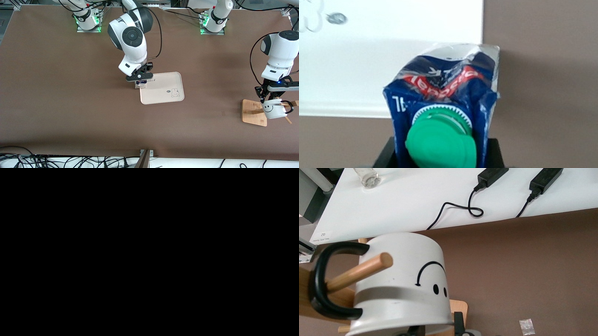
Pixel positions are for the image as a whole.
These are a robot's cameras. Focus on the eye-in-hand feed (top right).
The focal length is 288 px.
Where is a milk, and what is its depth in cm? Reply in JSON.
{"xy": [442, 124], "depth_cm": 12.5}
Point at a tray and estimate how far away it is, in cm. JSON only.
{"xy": [372, 65], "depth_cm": 41.7}
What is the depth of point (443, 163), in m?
0.130
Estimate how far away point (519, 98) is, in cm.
42.0
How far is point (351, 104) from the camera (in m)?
0.429
